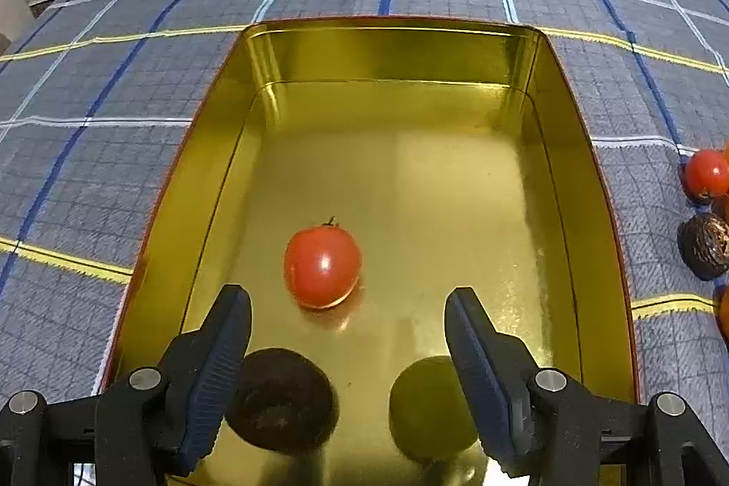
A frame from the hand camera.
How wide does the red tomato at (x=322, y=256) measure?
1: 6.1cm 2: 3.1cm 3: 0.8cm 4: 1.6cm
2
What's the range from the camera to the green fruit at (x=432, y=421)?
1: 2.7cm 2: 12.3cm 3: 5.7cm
2
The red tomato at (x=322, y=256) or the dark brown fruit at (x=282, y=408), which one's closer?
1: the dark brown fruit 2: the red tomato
1
